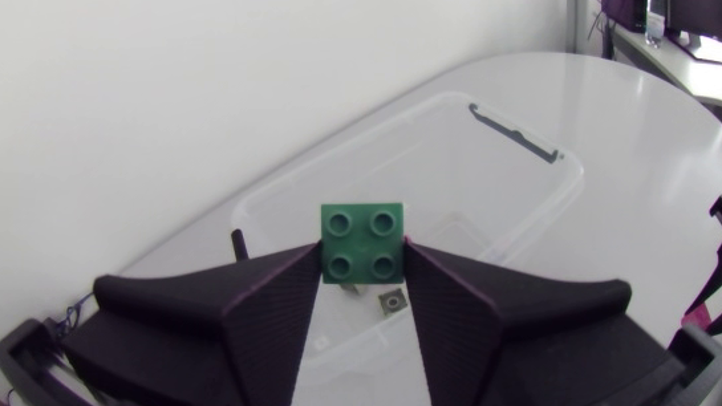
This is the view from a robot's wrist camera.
Of the spot at (x=592, y=256) and the green brick at pixel (x=362, y=242), the camera is farther from the spot at (x=592, y=256).
Of the spot at (x=319, y=266) and the container at pixel (x=282, y=195), the camera is farther from the container at pixel (x=282, y=195).
Of the spot at (x=201, y=239) and the spot at (x=401, y=349), the camera is farther from the spot at (x=201, y=239).
Of the spot at (x=538, y=39) and the spot at (x=397, y=56), the camera is farther from the spot at (x=538, y=39).
